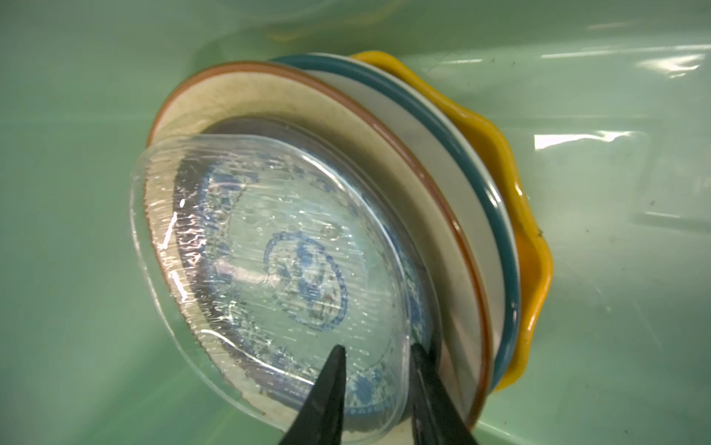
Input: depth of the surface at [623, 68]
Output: Depth: 0.09 meters.
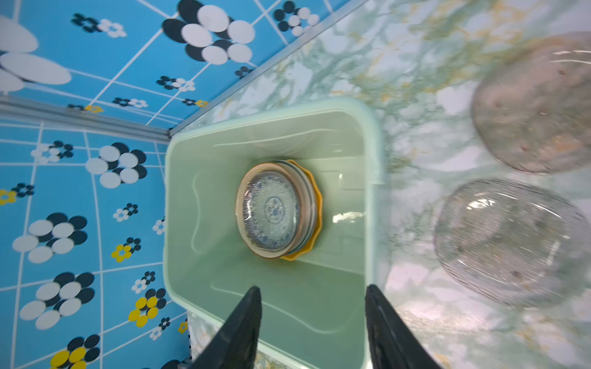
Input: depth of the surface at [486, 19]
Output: Depth: 0.30 meters.
